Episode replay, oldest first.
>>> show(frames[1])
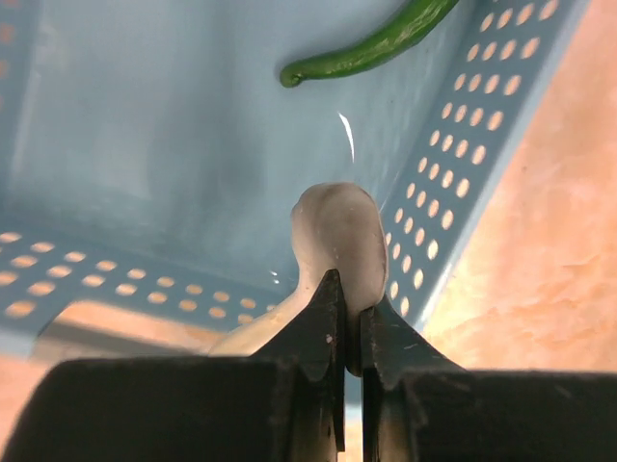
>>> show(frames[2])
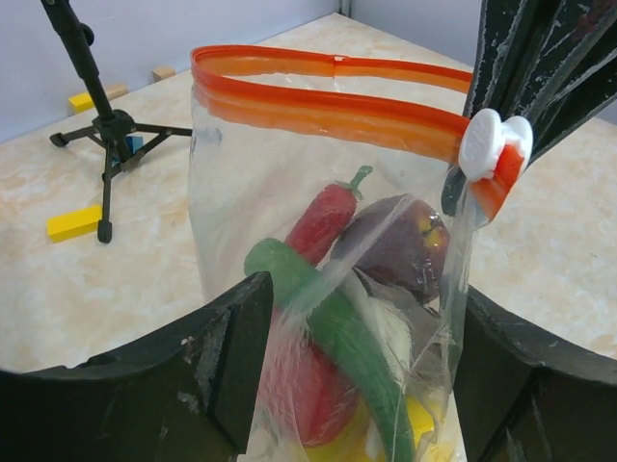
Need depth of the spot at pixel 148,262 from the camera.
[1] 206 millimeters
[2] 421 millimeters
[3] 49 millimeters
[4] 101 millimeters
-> 2
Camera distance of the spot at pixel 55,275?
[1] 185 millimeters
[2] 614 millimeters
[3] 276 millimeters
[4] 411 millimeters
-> 4
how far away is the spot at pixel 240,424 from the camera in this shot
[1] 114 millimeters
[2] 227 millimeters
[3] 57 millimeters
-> 1
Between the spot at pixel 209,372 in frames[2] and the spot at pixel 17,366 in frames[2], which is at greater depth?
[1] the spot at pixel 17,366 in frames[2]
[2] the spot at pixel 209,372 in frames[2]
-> 1
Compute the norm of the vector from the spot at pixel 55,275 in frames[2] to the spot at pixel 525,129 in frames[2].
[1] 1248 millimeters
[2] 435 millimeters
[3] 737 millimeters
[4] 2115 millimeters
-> 2
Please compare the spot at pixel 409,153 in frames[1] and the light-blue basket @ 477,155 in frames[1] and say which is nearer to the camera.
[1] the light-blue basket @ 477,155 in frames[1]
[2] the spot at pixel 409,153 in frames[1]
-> 1
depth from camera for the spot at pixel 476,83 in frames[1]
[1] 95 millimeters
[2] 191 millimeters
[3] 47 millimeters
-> 2
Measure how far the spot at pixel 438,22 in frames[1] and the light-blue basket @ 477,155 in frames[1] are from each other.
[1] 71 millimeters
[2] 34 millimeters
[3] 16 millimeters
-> 1
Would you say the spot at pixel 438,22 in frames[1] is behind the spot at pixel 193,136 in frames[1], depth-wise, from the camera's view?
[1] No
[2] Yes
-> 1
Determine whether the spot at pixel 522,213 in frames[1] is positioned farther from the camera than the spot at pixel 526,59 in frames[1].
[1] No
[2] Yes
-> 2
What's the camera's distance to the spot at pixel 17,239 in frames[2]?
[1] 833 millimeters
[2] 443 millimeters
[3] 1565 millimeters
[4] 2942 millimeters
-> 2
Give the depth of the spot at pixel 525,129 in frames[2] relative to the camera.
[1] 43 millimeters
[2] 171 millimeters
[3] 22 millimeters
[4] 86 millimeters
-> 4
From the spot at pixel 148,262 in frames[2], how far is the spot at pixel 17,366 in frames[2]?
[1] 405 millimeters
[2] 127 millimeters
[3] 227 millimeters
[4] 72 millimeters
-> 2
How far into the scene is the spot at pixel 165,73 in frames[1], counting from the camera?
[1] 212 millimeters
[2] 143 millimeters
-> 1
